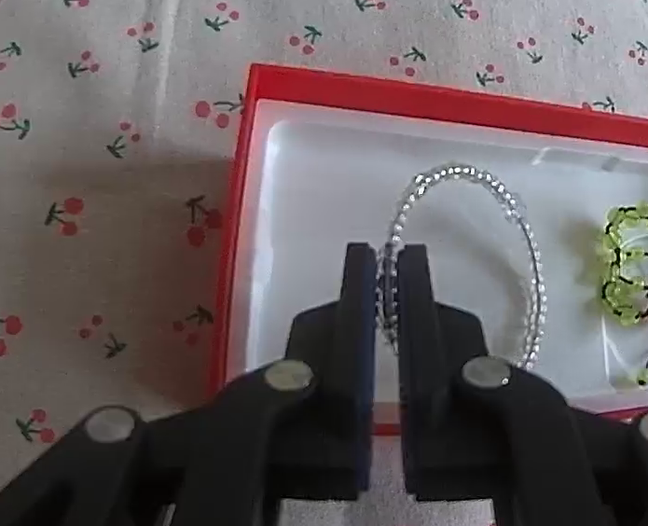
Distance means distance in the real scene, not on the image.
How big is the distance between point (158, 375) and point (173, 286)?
0.03 m

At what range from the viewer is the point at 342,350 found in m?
0.09

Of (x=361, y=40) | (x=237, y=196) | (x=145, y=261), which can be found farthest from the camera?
(x=361, y=40)

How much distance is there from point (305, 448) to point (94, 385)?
4.08 inches

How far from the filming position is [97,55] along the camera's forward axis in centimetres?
18.1

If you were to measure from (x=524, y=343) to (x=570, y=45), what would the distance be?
0.14 metres

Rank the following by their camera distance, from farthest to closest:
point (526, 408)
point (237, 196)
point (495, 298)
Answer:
point (495, 298) > point (237, 196) > point (526, 408)

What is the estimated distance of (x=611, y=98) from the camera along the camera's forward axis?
219 mm

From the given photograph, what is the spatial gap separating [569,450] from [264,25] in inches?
7.12

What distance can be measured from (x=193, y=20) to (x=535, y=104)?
0.12 metres

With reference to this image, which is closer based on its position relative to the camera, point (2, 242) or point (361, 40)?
point (2, 242)

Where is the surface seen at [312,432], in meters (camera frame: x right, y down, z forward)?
(-0.002, 0.024, 0.079)

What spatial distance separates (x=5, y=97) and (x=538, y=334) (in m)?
0.19

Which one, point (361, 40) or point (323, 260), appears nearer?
point (323, 260)

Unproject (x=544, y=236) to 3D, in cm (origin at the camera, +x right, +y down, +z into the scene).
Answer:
(6.5, -0.6, 16.1)

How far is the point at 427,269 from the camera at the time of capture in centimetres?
11.1

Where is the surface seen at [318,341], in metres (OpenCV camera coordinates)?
(-0.001, 0.013, 0.094)

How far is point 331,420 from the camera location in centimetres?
8.0

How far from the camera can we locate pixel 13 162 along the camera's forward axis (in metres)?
0.17

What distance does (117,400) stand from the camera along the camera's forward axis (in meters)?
0.16

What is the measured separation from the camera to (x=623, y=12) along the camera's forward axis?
22.5cm

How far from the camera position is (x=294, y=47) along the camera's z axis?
7.85 inches

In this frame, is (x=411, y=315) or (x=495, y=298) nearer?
(x=411, y=315)
